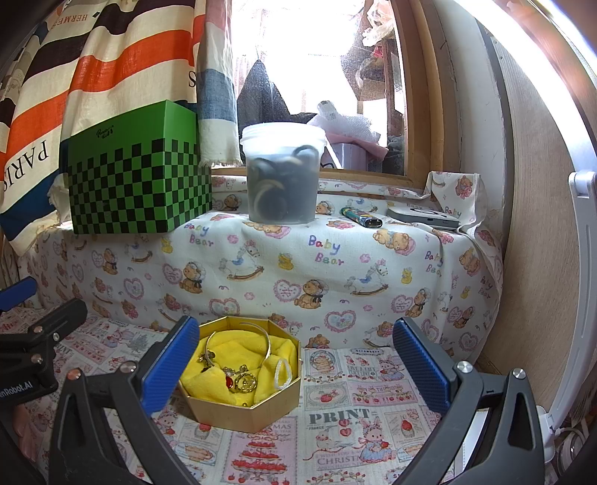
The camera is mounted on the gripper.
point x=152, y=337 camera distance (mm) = 238
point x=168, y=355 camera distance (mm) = 74
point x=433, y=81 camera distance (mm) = 269
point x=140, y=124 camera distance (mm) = 157
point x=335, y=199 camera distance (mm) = 312
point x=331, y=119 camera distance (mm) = 371
